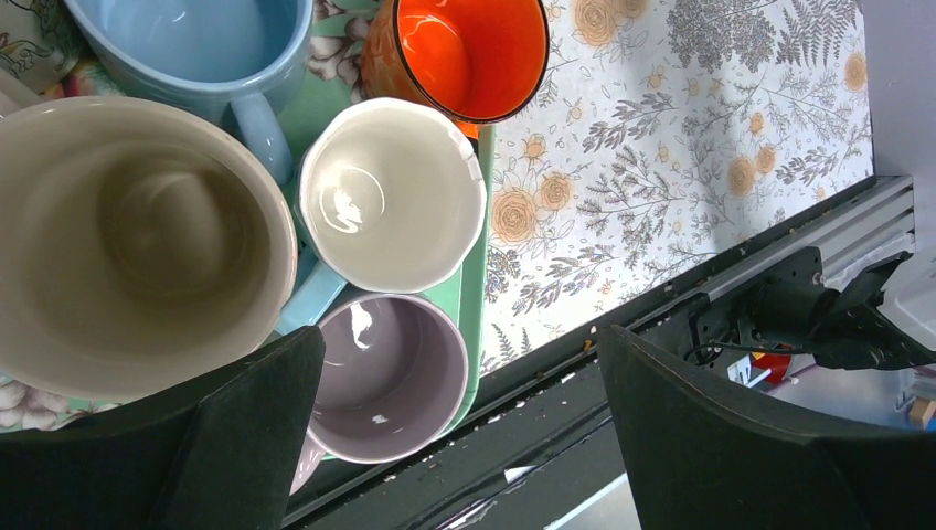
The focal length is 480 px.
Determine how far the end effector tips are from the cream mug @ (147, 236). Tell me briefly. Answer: 20.7 cm, roughly.
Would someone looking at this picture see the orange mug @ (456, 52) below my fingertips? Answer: No.
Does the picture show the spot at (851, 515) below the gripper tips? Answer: Yes.
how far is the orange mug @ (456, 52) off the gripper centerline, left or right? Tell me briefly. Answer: Around 0.7 cm to the left.
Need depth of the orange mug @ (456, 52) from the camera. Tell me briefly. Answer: 31.5 cm or so.
